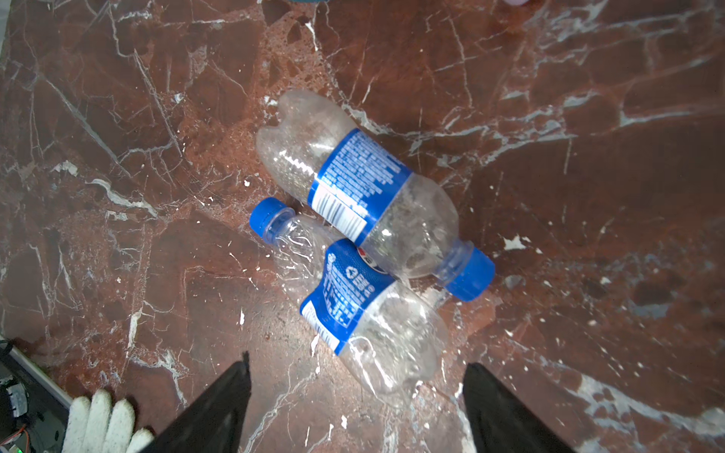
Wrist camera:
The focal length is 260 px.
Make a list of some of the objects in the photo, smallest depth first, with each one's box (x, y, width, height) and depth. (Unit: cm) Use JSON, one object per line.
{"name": "clear plastic bottle", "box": [256, 90, 238, 212], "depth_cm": 13.4}
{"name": "clear plastic bottle", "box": [250, 198, 197, 209], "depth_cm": 13.8}

